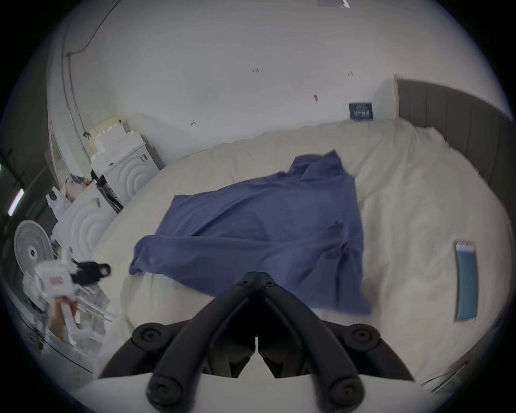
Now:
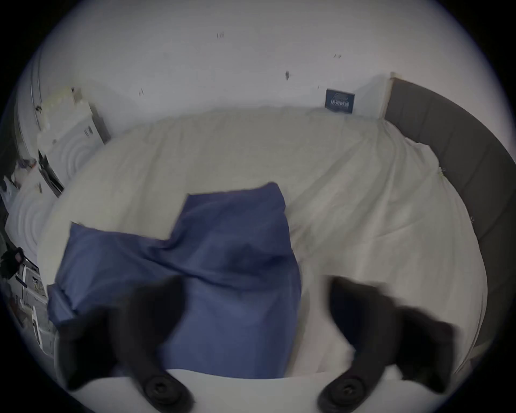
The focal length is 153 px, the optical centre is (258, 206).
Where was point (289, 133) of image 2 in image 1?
[332, 142]
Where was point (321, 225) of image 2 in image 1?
[366, 183]
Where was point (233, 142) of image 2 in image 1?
[298, 152]
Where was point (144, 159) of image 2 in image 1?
[230, 169]
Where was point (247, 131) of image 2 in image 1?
[303, 145]
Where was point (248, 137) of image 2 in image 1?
[306, 148]
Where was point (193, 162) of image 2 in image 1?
[276, 165]
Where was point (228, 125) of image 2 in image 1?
[287, 143]
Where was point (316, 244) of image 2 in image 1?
[366, 191]
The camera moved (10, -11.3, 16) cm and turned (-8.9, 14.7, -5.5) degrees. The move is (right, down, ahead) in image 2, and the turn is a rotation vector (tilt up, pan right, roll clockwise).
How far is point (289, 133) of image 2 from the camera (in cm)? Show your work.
Match in image 1: (332, 142)
Lens distortion: too large to triangulate
Depth ≈ 39.3 cm
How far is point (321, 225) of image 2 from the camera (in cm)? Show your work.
Match in image 1: (366, 183)
Lens distortion: too large to triangulate
Depth ≈ 20.1 cm
